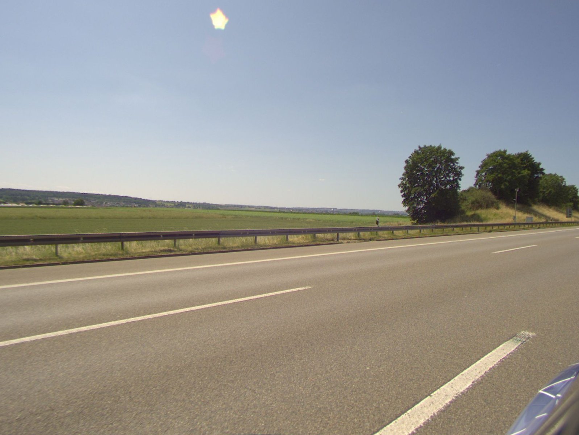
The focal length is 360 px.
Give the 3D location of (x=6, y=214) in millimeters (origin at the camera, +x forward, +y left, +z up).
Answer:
(55504, 46366, 543)

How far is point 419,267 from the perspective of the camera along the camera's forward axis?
10.7m

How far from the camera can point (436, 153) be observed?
59627 millimetres

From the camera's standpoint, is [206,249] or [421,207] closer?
[206,249]

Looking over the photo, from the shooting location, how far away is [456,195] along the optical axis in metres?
59.0

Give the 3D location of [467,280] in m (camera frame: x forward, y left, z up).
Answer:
(8.60, -4.05, -1.38)

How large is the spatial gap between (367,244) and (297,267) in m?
9.14

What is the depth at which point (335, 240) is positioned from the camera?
20379 mm

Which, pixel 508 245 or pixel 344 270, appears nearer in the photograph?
pixel 344 270

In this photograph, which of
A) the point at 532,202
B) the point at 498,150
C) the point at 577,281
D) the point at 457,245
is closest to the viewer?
the point at 577,281

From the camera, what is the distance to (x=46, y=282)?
24.1 ft

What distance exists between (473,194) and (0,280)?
70.1 meters

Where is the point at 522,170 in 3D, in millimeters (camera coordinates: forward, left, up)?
(69109, -42435, 8240)

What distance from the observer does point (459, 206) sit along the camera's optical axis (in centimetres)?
5809

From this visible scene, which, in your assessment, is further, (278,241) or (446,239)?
(446,239)

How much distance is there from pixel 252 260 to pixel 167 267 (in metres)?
2.84

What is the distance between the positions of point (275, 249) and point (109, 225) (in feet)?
125

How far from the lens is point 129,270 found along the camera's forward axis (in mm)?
9184

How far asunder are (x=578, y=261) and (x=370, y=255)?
6548mm

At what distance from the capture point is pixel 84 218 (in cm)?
5945

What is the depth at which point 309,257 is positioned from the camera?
12594mm

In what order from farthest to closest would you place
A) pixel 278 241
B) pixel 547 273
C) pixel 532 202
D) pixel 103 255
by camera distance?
1. pixel 532 202
2. pixel 278 241
3. pixel 103 255
4. pixel 547 273

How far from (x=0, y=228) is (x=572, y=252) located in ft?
155
